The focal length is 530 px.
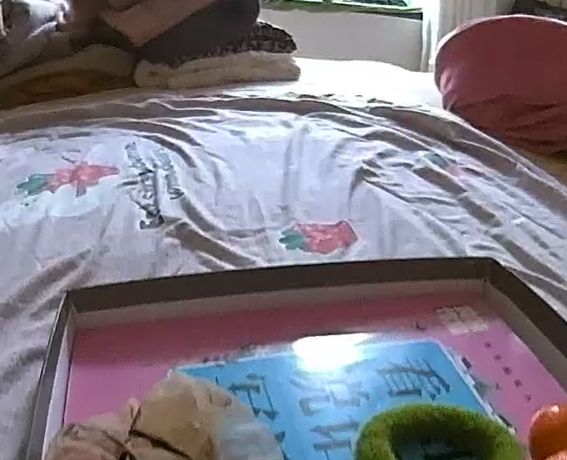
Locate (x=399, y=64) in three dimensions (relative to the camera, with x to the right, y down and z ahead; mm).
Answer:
(679, -1003, 3015)

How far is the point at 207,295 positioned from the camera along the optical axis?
0.34 metres

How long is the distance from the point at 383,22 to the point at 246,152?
2582 mm

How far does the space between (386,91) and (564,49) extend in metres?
0.41

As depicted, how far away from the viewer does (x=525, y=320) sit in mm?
339

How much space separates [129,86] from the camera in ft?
3.95

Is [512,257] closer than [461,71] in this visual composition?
Yes

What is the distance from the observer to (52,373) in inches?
9.91

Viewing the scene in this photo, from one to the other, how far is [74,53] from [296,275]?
1.07m

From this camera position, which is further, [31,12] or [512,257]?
[31,12]

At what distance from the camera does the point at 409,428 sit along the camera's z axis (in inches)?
9.15

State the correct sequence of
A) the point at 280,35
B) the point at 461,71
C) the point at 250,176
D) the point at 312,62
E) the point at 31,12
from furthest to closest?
1. the point at 312,62
2. the point at 280,35
3. the point at 31,12
4. the point at 461,71
5. the point at 250,176

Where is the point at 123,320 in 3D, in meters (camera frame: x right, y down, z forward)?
(-0.102, 0.055, 0.328)

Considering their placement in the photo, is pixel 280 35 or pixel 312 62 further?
pixel 312 62

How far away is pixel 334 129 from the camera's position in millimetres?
760

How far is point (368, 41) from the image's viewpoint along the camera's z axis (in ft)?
9.59

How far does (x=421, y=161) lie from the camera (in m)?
0.64

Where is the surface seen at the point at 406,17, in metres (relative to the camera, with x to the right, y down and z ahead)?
(0.717, -1.271, 2.904)

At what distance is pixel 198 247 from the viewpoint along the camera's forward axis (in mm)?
432

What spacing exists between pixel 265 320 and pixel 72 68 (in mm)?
1045

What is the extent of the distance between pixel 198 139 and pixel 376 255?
0.34 m

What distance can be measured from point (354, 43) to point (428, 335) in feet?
9.34

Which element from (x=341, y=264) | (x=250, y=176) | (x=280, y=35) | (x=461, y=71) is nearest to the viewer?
(x=341, y=264)
